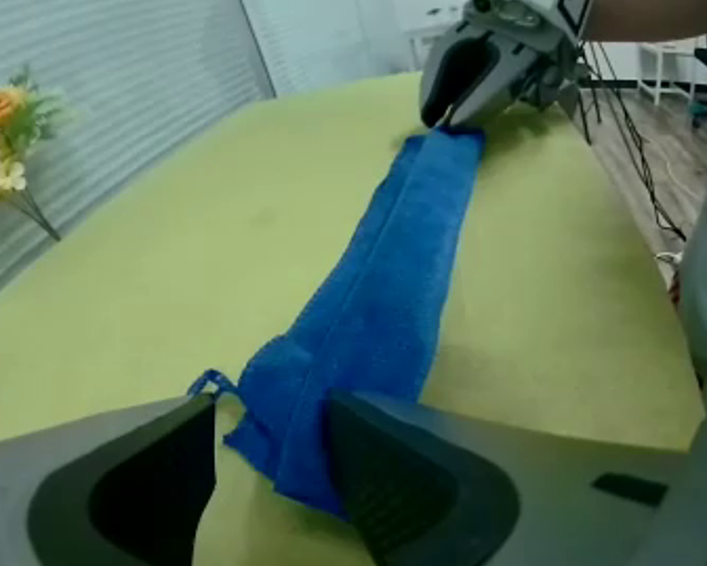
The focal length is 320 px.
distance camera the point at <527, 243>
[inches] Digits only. 7.3
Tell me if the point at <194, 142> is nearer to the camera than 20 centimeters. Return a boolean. False
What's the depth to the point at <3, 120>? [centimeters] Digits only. 17.5
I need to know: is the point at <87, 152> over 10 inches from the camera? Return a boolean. True
